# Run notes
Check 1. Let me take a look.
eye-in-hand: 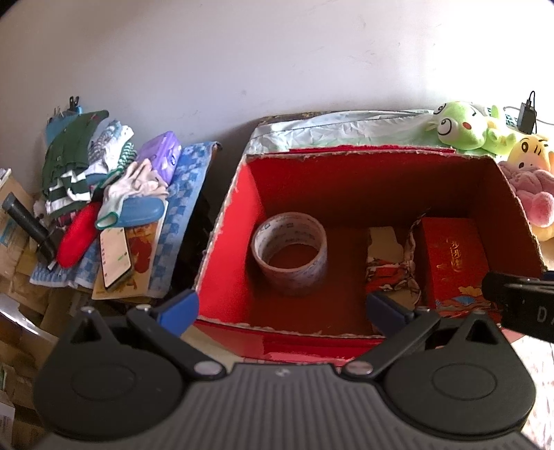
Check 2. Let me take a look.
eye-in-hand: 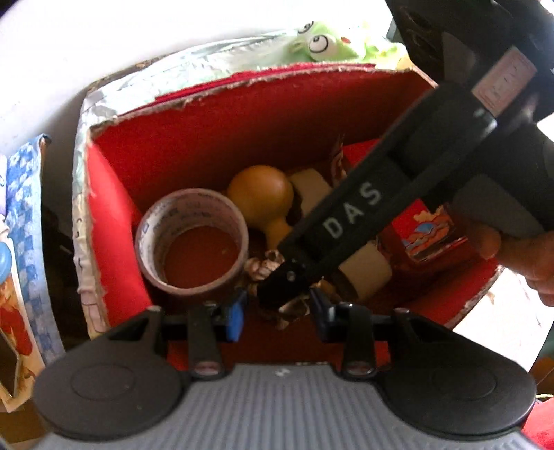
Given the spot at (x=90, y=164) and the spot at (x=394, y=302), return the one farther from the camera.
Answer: The spot at (x=394, y=302).
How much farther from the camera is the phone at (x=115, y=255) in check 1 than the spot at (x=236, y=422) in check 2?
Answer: 35.4 cm.
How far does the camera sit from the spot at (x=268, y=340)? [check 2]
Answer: 20.0 cm.
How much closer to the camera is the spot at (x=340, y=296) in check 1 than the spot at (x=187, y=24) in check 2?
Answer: 5.7 cm.
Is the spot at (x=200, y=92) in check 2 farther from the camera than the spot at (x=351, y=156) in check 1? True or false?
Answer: False.
